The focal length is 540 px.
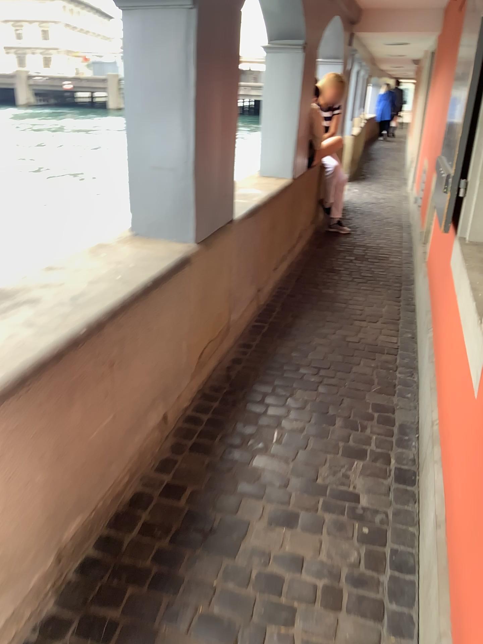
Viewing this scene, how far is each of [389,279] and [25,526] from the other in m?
3.44

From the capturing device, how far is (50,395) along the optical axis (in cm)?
136

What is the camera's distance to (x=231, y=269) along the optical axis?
2.83 m

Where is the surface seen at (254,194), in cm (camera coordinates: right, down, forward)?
(9, -79, 351)

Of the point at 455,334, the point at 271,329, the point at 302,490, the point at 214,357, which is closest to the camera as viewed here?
the point at 302,490

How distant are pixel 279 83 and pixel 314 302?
5.39 feet

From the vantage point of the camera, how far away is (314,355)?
2.96 meters

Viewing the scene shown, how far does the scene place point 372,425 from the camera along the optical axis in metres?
2.33

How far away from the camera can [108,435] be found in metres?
1.70

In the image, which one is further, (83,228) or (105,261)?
(83,228)

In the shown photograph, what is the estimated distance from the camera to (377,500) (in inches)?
74.3

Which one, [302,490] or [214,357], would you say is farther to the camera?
[214,357]

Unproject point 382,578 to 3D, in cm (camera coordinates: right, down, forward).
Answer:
(42, 78, 158)

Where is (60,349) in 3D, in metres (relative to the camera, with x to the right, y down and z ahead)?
(-0.46, 0.09, 1.38)

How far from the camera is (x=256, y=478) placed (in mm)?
1975

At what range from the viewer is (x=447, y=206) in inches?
85.3

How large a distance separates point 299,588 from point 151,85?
6.05ft

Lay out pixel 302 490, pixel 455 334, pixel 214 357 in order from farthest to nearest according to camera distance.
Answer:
pixel 214 357 > pixel 455 334 > pixel 302 490

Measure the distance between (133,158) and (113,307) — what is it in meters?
0.89

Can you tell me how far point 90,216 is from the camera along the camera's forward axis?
220 centimetres

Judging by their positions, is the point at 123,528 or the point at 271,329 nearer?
the point at 123,528

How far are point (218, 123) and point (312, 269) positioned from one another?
2251 millimetres

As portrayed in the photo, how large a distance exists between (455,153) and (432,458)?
4.13 feet
